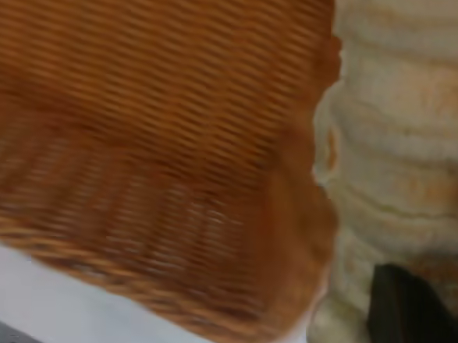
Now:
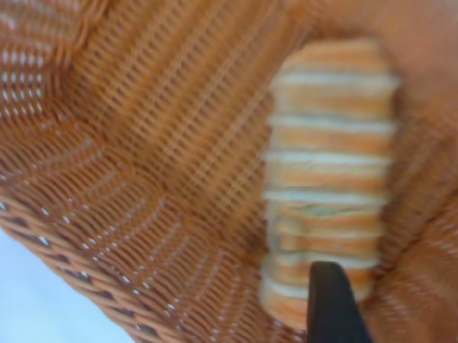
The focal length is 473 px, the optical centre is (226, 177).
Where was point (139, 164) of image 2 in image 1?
[5, 88]
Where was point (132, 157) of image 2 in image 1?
out of view
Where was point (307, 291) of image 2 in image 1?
on the gripper
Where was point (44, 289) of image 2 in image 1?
out of view
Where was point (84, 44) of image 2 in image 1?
out of view
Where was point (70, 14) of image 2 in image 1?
out of view
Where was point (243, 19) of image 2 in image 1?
out of view
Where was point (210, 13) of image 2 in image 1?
out of view
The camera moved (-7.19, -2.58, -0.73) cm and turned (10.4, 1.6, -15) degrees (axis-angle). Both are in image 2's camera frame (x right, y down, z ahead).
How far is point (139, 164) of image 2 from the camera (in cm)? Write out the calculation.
In image 1: (5, 88)
Lens distortion: small
Corrected for the turn = (5, 88) rotated by (-10.4, -1.6, 15) degrees = (14, 119)
Disparity in x = 14 − 139 = -125 px
Pixels from centre = 14 − 226 = -212 px
Depth = (focal length × move right − pixels from centre × move ahead) ÷ disparity = (473 × (-7.19) − (-212) × (-0.73)) ÷ (-125) = (-3400.87 − 154.76) ÷ (-125) = -3555.63 ÷ (-125) = 28.4 cm
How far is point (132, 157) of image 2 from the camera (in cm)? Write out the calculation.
In image 1: out of view, so can't triangulate
Depth by eye ≈ 29.2 cm
